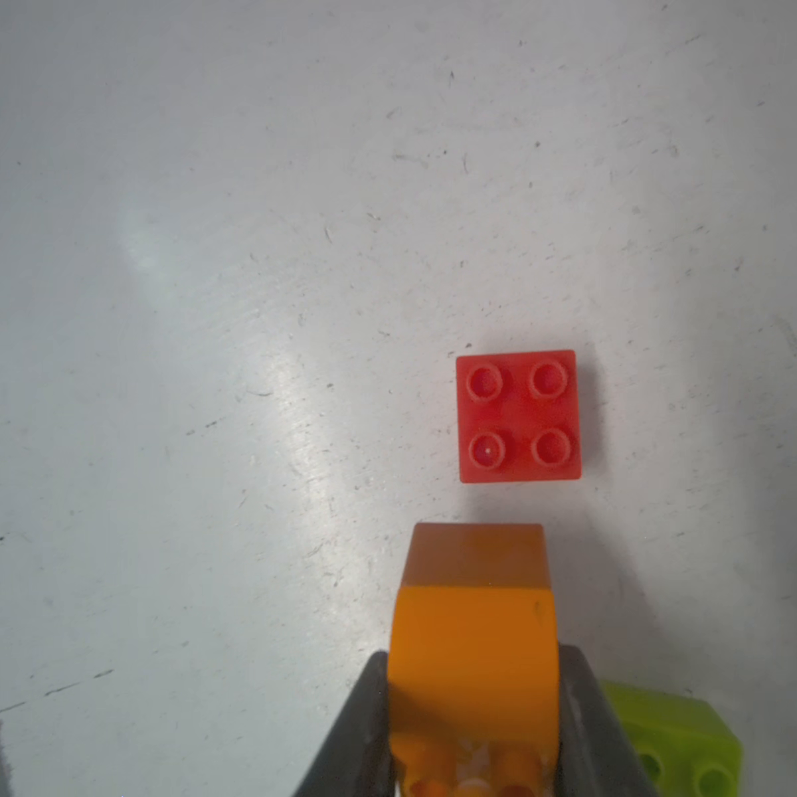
breadth of the red square brick near (519,416) ... 31 mm
the orange brick near (475,655) depth from viewpoint ... 78 mm
the red square brick near (519,416) camera distance ... 114 mm
